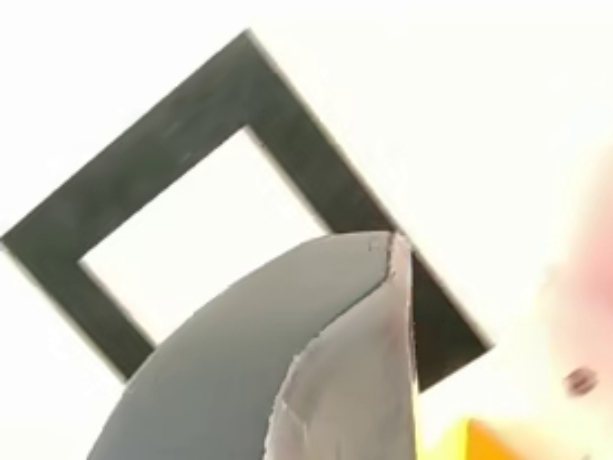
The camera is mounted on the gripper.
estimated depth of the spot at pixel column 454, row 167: 8.8 inches.
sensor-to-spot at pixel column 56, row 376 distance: 10.5 inches.
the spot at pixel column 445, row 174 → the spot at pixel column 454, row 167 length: 0.1 inches.
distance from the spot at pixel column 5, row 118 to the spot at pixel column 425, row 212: 4.5 inches.
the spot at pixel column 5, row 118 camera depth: 9.6 inches.
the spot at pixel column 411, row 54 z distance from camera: 8.6 inches.
